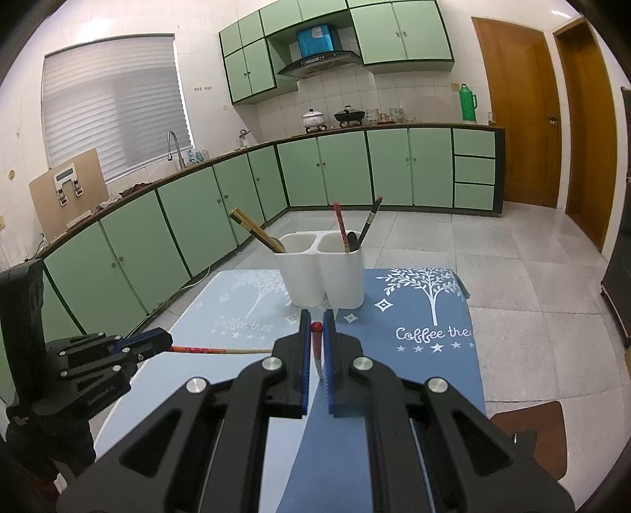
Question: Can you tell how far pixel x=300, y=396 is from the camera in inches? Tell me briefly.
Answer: Pixel x=300, y=396 is at a depth of 2.7 inches.

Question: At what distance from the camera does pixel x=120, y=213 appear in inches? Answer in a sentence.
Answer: The distance from the camera to pixel x=120, y=213 comes out to 41.2 inches.

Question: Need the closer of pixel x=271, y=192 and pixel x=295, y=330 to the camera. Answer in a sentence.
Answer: Of pixel x=271, y=192 and pixel x=295, y=330, the lower depth value goes to pixel x=295, y=330.

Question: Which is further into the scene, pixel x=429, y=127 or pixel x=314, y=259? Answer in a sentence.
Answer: Seen from the camera, of pixel x=429, y=127 and pixel x=314, y=259 the further one is pixel x=429, y=127.

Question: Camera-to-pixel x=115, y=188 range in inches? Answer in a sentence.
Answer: From where the picture was taken, pixel x=115, y=188 is about 53.1 inches away.

